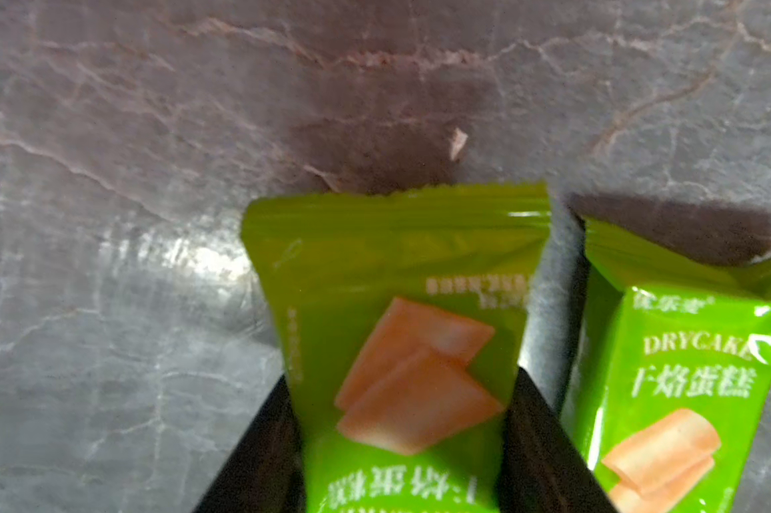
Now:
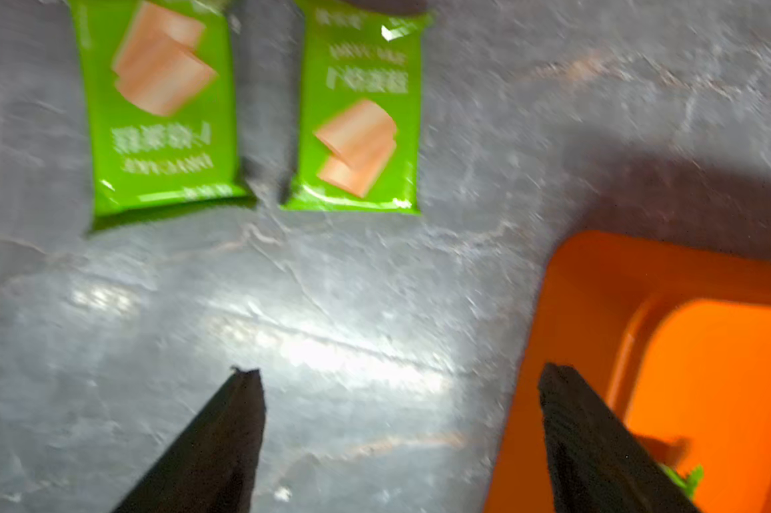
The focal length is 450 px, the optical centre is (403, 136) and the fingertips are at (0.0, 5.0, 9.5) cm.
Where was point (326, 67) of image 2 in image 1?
[635, 368]
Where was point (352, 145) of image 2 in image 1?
[652, 469]
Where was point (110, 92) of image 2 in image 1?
[330, 435]
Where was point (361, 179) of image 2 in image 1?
[654, 511]
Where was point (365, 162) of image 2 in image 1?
[665, 489]
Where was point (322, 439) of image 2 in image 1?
out of view
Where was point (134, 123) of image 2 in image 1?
[362, 466]
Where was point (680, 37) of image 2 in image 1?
out of view
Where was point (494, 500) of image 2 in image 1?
out of view
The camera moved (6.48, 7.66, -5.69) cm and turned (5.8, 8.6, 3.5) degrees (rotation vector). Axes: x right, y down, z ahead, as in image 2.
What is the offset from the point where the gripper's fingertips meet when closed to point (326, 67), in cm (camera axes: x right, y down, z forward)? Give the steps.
Same point in image 1: (635, 368)
Lens distortion: small
With the camera's turn undone = (635, 368) rotated by (-5.8, -8.6, -3.5) degrees = (580, 398)
Parallax in y = 398 - 67 = 331 px
Pixels from centre = 398 - 136 = 262 px
Depth = (focal length * move down - pixels from centre * move ahead) / parallax = (450 * 7.66 - 262 * (-5.69)) / 331 = (3447 - (-1490.78)) / 331 = 4937.78 / 331 = 14.9 cm
Right of the camera: about -2.5 cm
Down from the camera: about -2.1 cm
Offset = (right, down, depth) - fingertips = (-2.5, -2.1, 14.9) - (0.0, 5.0, 9.5) = (-2.5, -7.1, 5.4) cm
Between the fingers? no
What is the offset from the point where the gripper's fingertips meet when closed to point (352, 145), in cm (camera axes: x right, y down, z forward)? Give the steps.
Same point in image 1: (652, 469)
Lens distortion: small
With the camera's turn undone = (652, 469) rotated by (-5.8, -8.6, -3.5) degrees = (606, 502)
Parallax in y = 502 - 145 = 357 px
Pixels from centre = 502 - 136 = 366 px
Depth = (focal length * move down - pixels from centre * move ahead) / parallax = (450 * 7.66 - 366 * (-5.69)) / 357 = (3447 - (-2082.54)) / 357 = 5529.54 / 357 = 15.5 cm
Right of the camera = (x - centre x) * depth / focal length = (352 - 403) * 15.5 / 450 = -1.8 cm
Down from the camera = (y - centre y) * depth / focal length = (145 - 136) * 15.5 / 450 = 0.3 cm
Offset = (right, down, depth) - fingertips = (-1.8, 0.3, 15.5) - (0.0, 5.0, 9.5) = (-1.8, -4.7, 6.0) cm
Between the fingers? no
